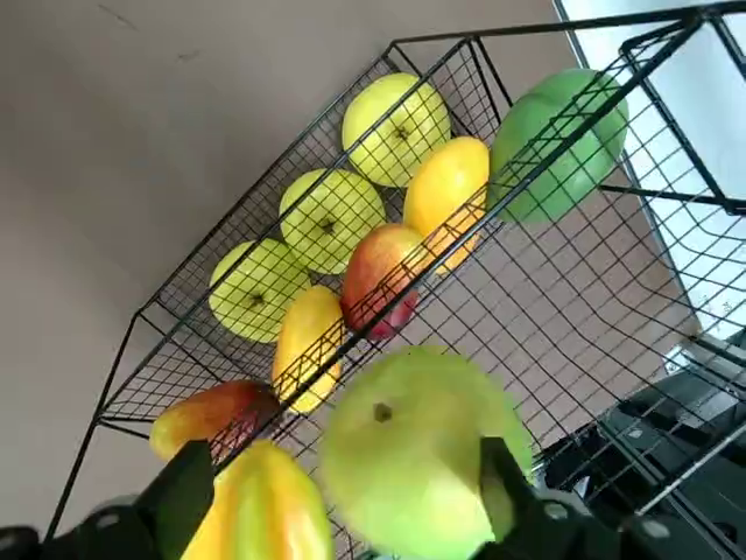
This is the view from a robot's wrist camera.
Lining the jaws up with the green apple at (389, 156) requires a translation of 2.2 cm to the right and 14.2 cm up.
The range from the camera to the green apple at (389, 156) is 43.8 cm.
